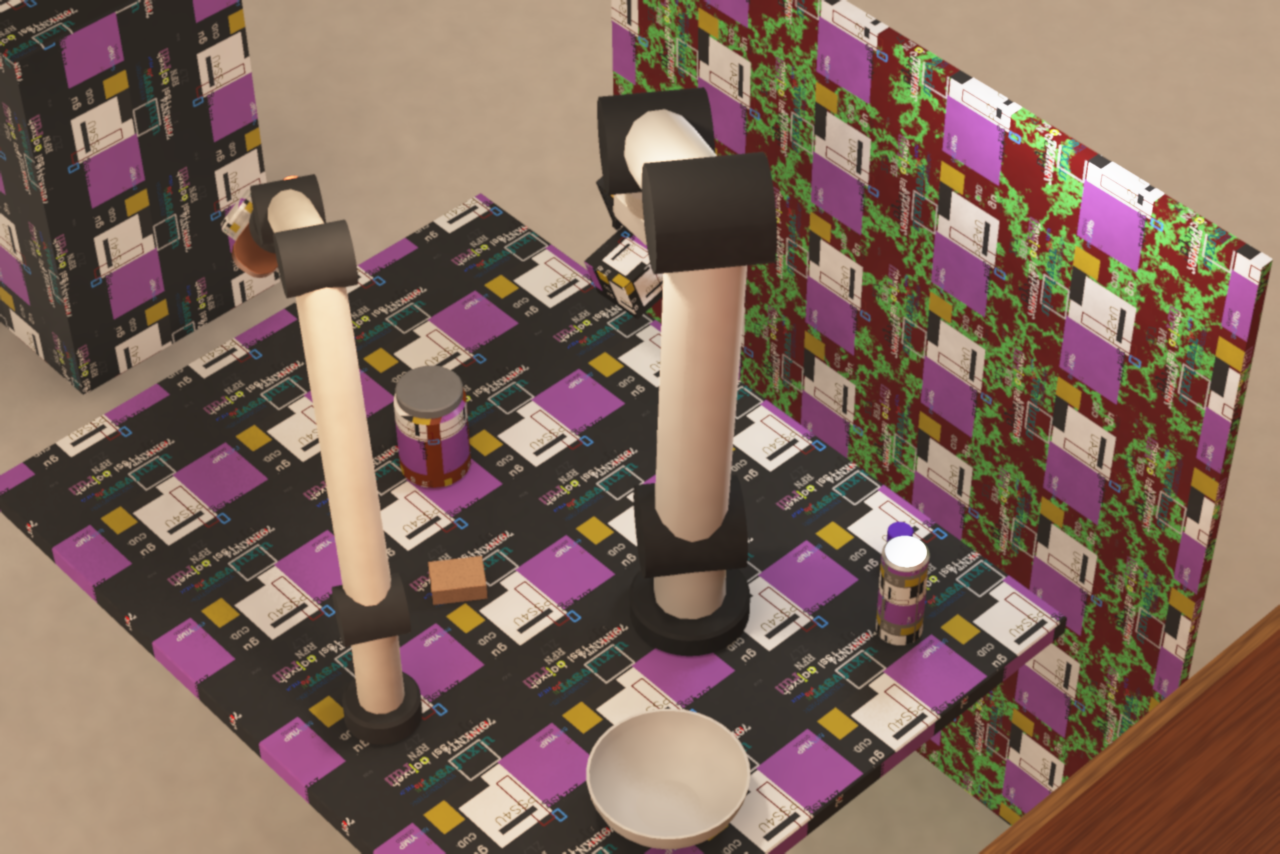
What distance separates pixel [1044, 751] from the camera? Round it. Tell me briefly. Roughly 13 feet from the viewpoint.
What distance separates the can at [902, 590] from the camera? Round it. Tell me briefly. Roughly 10 feet from the viewpoint.
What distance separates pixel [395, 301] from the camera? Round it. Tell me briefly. Roughly 12 feet from the viewpoint.
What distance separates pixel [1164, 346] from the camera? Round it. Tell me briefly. Roughly 11 feet from the viewpoint.
